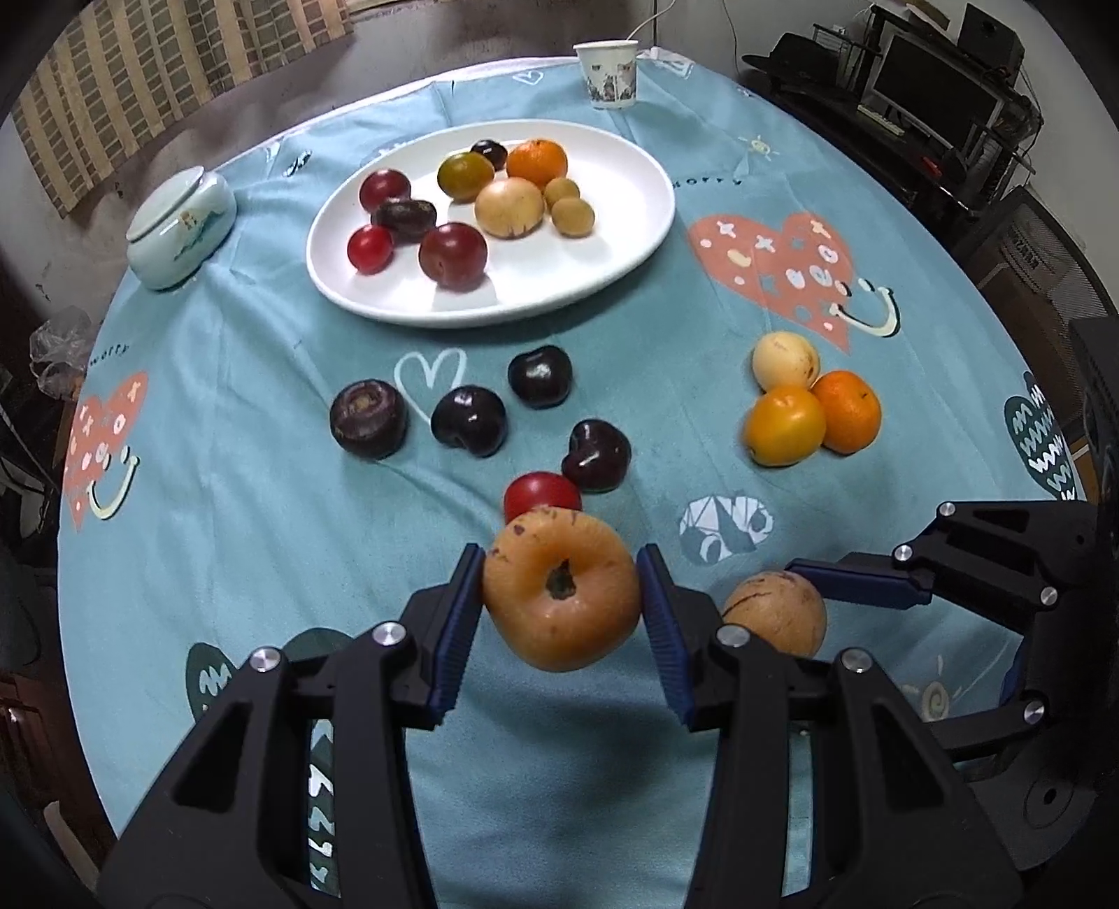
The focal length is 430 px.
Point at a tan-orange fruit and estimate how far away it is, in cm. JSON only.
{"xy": [561, 591], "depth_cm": 10.7}
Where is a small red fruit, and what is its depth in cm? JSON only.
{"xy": [542, 487], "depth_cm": 17.4}
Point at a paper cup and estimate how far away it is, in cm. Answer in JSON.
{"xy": [615, 89], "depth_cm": 35.0}
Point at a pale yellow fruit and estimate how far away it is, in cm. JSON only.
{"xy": [782, 358], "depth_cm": 19.3}
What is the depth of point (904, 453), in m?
0.200
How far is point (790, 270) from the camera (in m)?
0.257
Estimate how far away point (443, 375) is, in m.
0.221
